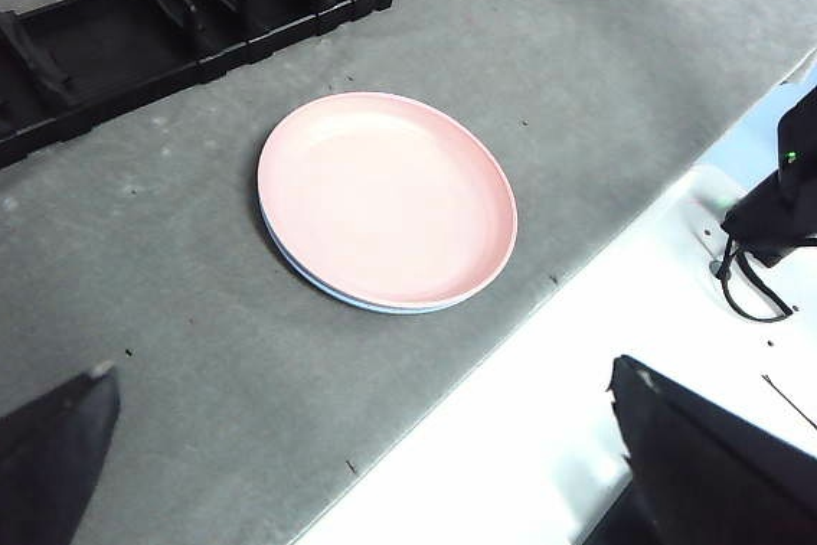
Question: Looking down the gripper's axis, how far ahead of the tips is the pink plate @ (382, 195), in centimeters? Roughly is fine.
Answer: Roughly 39 centimeters

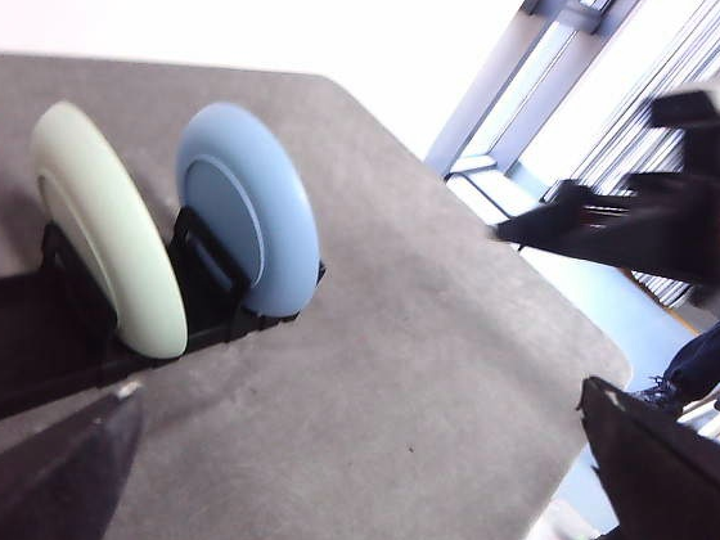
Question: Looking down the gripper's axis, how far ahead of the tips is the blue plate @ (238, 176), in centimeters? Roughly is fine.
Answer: Roughly 35 centimeters

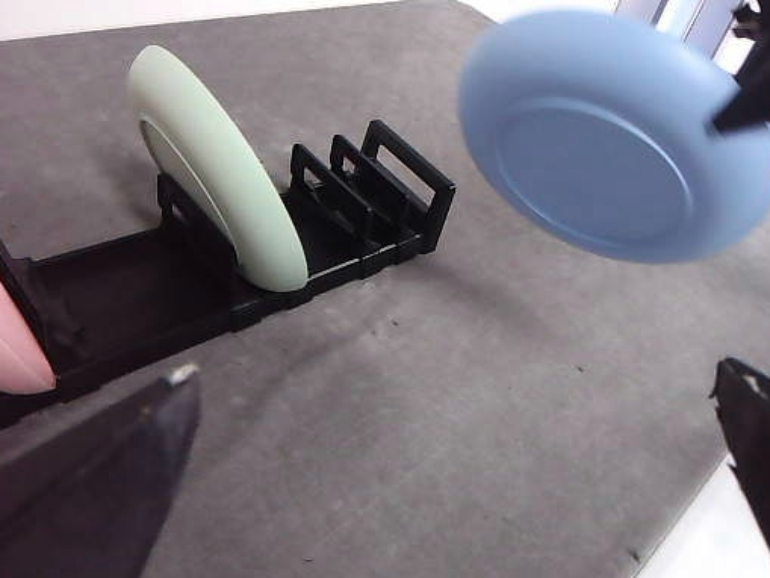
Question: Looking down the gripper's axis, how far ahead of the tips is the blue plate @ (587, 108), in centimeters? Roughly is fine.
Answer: Roughly 25 centimeters

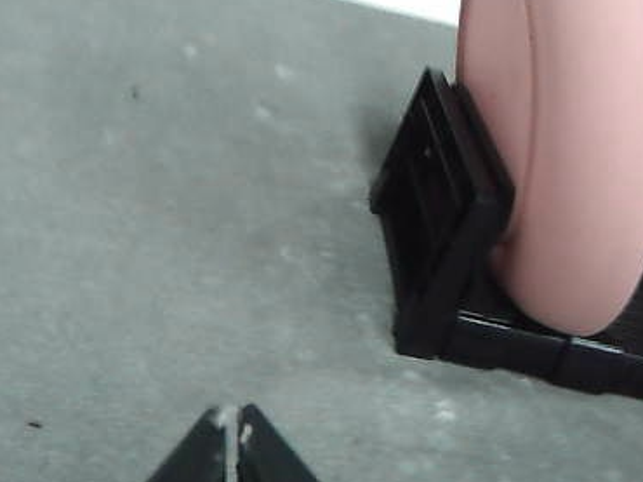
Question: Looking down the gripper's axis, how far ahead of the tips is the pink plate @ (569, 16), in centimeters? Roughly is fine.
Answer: Roughly 15 centimeters

